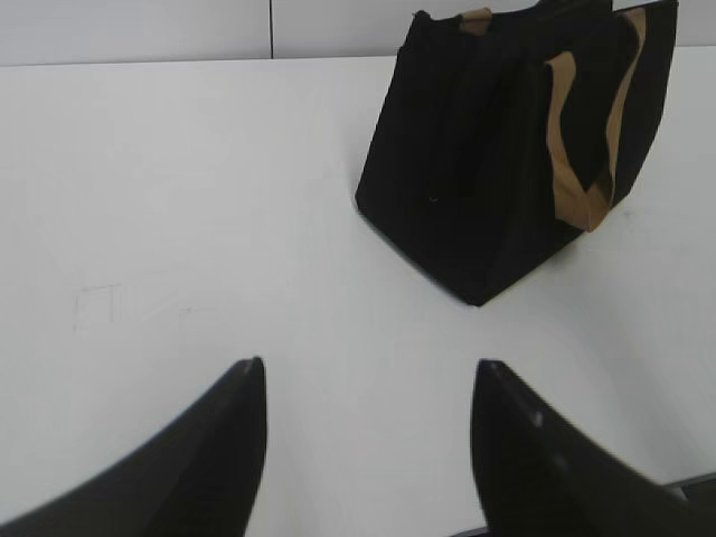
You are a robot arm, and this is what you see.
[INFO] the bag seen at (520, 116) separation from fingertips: 274 millimeters
